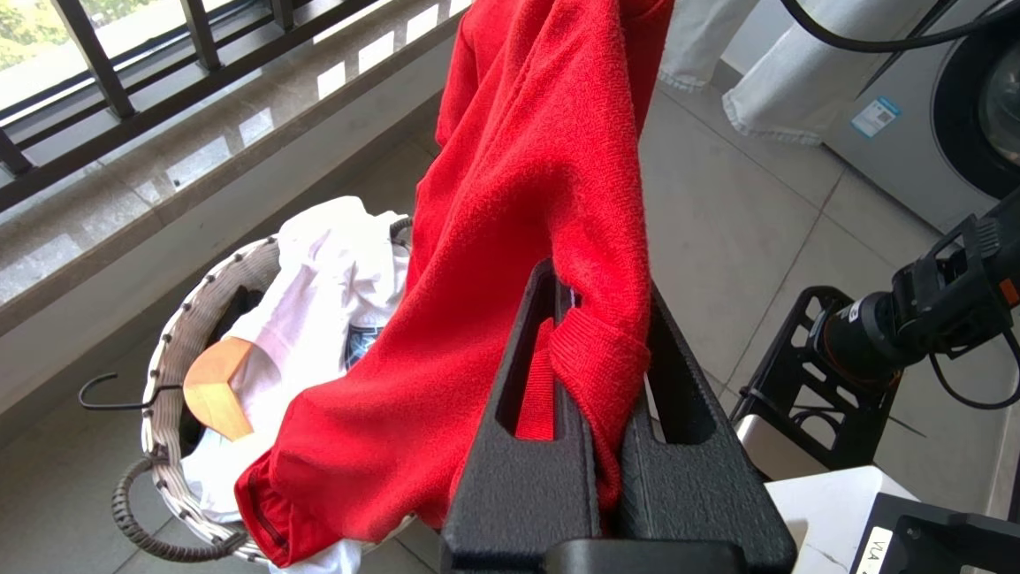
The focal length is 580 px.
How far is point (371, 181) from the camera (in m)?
1.164
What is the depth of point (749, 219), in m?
1.387
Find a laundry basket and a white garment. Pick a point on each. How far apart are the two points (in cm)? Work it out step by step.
Laundry basket: pixel (247, 270), depth ≈ 70.1 cm
White garment: pixel (317, 320), depth ≈ 67.9 cm
Difference across the image ≈ 11.3 cm
Depth difference = 70.1 - 67.9 = 2.2 cm
Straight-line distance = √(difference across the image² + depth difference²) = √(11.3² + 2.2²) = 11.5 cm
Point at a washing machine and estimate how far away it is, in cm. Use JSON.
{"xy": [973, 108], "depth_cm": 125.8}
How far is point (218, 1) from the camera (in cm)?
85.0
